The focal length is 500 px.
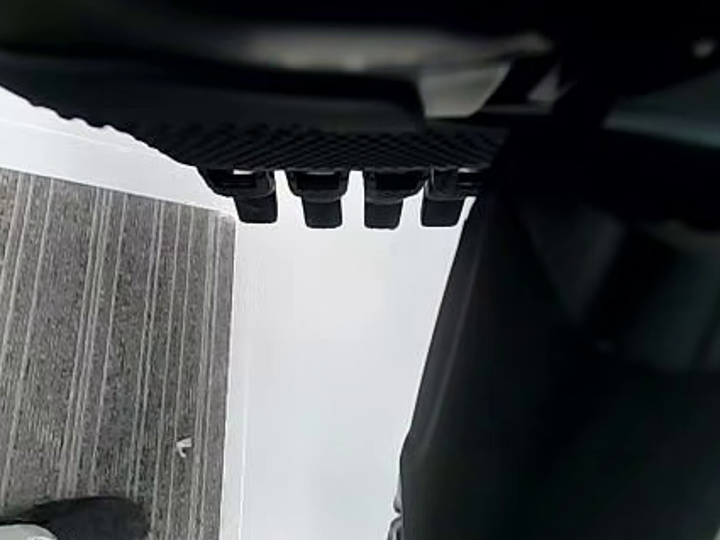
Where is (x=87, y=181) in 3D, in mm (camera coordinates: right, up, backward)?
(-339, 109, -628)

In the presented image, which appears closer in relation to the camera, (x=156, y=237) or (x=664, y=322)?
(x=664, y=322)

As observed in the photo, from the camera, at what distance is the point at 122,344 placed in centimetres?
58.7

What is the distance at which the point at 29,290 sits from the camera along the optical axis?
0.560m

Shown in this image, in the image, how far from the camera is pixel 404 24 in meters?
0.046

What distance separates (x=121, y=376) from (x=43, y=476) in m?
0.126

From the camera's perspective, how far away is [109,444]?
1.784 ft

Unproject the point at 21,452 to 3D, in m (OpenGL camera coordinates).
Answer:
(-0.354, -0.191, -0.504)

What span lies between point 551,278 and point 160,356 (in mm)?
620

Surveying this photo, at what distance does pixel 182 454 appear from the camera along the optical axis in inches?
22.63

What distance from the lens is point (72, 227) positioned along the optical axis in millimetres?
605

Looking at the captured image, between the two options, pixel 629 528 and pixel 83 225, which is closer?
pixel 629 528

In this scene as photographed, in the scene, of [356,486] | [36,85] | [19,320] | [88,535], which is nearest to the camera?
[36,85]

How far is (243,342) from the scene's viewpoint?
58.7cm

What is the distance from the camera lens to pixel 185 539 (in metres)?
0.546

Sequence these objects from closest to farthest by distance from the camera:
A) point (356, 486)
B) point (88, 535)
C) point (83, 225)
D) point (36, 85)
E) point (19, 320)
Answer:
point (36, 85), point (356, 486), point (88, 535), point (19, 320), point (83, 225)

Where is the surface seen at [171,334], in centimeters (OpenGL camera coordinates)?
(-23.5, -8.0, -61.7)

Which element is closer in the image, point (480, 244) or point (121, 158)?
point (480, 244)

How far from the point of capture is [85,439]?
0.535 meters

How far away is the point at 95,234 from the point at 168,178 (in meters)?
0.112

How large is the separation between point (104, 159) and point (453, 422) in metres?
0.632

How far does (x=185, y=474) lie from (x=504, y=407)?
606mm

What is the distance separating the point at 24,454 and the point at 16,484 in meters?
0.030
